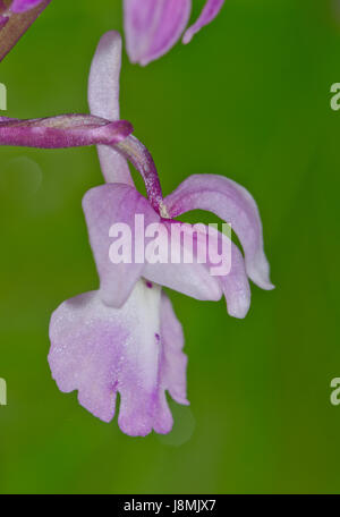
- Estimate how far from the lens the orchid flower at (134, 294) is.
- 3 in or so.
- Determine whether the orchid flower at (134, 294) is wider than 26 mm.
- No.
